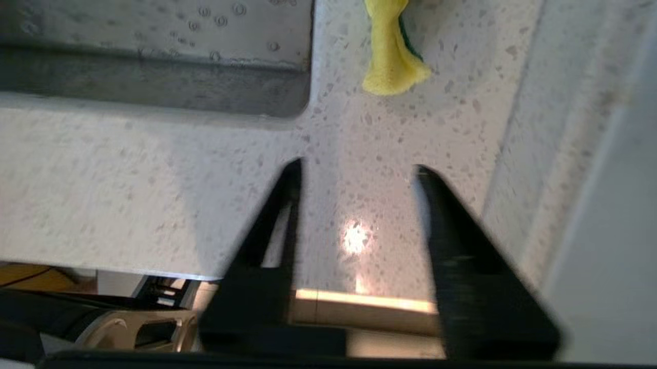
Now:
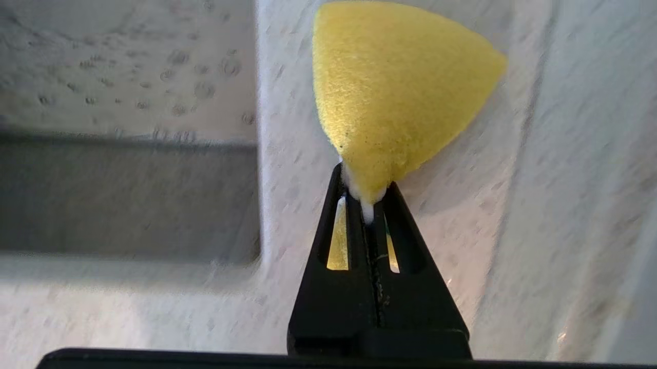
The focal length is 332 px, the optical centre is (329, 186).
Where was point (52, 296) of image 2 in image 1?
[129, 125]
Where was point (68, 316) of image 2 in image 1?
[141, 146]
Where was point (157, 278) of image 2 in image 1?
[218, 114]
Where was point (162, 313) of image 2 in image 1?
[220, 146]
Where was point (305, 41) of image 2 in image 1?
out of view
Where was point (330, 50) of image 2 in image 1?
out of view
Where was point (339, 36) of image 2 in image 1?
out of view
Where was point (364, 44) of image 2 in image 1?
out of view
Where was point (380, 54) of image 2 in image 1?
out of view
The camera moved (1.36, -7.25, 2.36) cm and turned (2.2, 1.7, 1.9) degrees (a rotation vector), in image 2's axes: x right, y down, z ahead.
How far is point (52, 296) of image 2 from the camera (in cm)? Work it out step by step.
Match in image 1: (129, 125)
Lens distortion: small
Corrected for the turn = (129, 125) rotated by (-2.2, -1.7, -1.9) degrees = (115, 144)
Shift in y = 144 - 296 = -152 px
Pixels from centre = 144 - 186 = -42 px
Depth = (focal length * move down - pixels from centre * move ahead) / shift = (332 * (-7.25) - (-42) * 2.36) / (-152) = (-2407 - (-99.12)) / (-152) = -2307.88 / (-152) = 15.2 cm
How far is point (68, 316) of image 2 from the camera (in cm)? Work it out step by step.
Match in image 1: (141, 146)
Lens distortion: small
Corrected for the turn = (141, 146) rotated by (-2.2, -1.7, -1.9) degrees = (127, 165)
Shift in y = 165 - 316 = -151 px
Pixels from centre = 165 - 186 = -21 px
Depth = (focal length * move down - pixels from centre * move ahead) / shift = (332 * (-7.25) - (-21) * 2.36) / (-151) = (-2407 - (-49.56)) / (-151) = -2357.44 / (-151) = 15.6 cm
